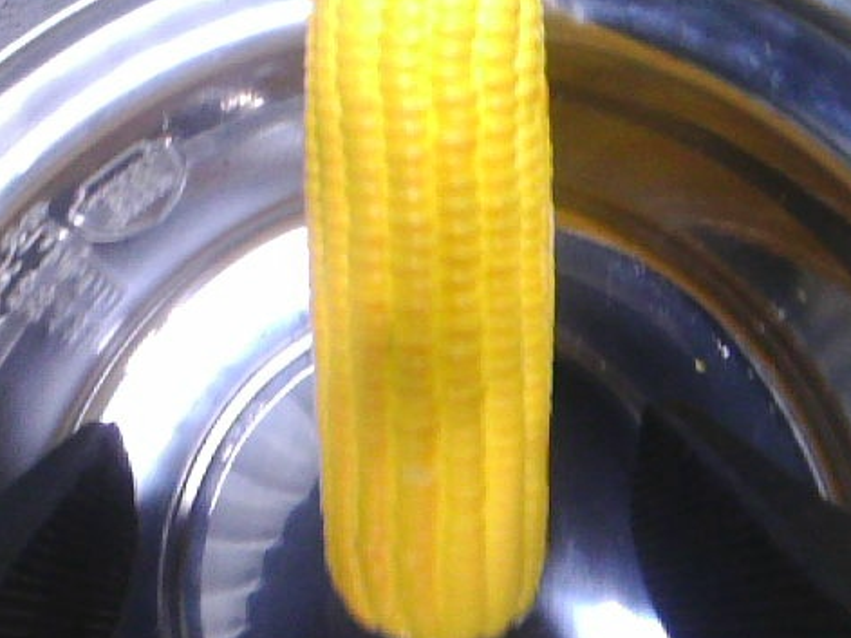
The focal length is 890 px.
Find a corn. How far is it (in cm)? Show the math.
Pixel: (429, 152)
Opposite edges: (311, 256), (551, 256)
Size in pixels = 551 - 311 = 240 px
Real size ~ 4.2 cm
Depth = focal length * real size / size in pixels = 890 * 4.2 / 240 = 15.6 cm
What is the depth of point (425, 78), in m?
0.143
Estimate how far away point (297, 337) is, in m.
0.239
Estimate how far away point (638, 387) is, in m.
0.221
